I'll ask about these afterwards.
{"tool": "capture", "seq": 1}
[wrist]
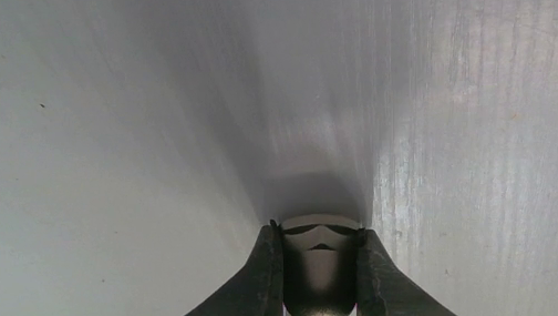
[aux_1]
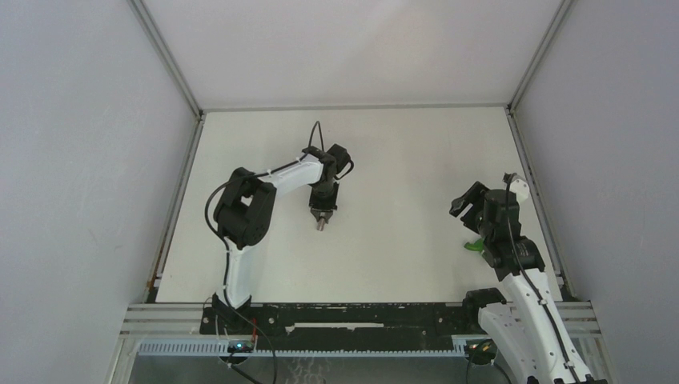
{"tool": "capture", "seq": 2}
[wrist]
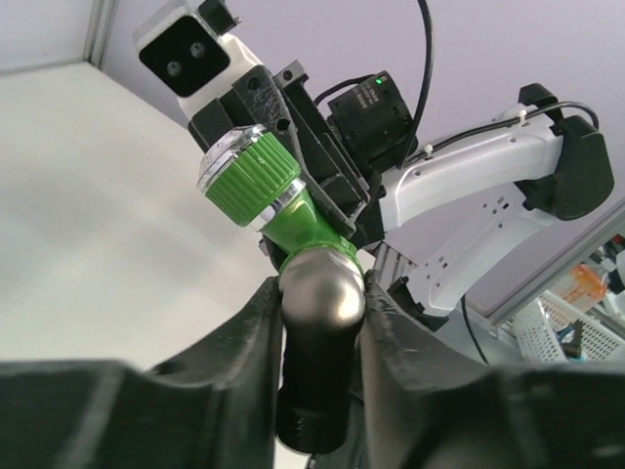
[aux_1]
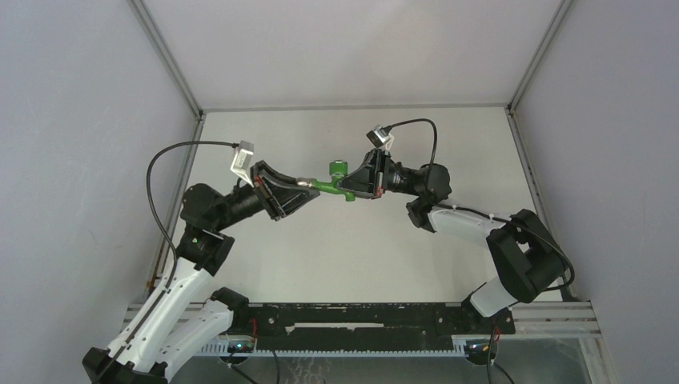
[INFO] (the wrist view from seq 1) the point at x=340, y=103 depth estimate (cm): 11.5
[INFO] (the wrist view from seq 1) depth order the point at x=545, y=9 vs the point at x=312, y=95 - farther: point at x=312, y=95
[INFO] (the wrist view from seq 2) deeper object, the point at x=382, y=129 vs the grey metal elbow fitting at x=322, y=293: point at x=382, y=129
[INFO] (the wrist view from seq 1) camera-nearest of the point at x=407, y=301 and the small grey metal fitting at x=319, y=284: point at x=407, y=301
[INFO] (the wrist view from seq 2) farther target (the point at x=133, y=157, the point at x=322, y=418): point at x=133, y=157
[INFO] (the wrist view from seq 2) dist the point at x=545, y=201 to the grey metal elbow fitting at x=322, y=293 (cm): 39.7
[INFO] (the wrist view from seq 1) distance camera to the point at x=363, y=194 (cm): 13.8
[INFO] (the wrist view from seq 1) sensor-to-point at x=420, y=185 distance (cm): 13.3
